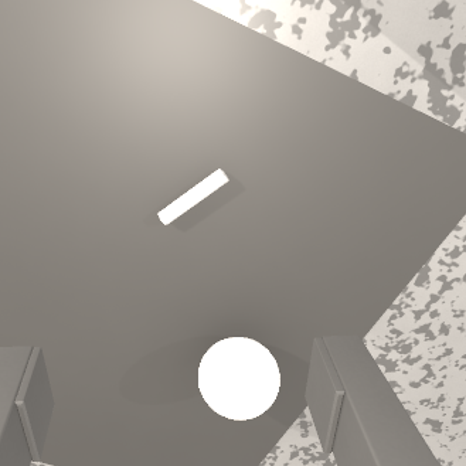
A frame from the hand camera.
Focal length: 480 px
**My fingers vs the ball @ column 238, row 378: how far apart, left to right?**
It comes to 3.3 cm right.

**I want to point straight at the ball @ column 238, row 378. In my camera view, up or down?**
Down, in the camera frame.

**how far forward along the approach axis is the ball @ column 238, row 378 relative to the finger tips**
About 8.5 cm along the axis.

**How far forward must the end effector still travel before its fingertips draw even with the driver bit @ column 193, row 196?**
11.7 cm from the fingertips.

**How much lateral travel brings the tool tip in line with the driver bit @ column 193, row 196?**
Roughly 1.0 cm right.

